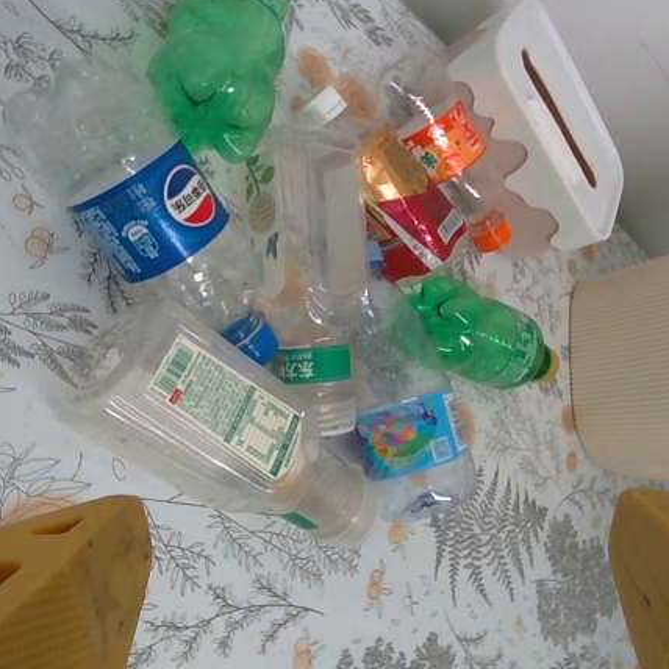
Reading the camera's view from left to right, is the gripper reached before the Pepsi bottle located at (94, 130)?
no
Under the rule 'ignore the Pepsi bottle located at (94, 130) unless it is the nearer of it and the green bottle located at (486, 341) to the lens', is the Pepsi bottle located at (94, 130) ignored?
no
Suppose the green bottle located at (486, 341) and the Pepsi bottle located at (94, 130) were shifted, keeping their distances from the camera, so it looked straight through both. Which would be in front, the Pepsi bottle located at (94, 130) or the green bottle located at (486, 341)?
the Pepsi bottle
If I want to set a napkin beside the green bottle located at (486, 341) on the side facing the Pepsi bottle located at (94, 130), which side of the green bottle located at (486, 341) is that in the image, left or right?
left
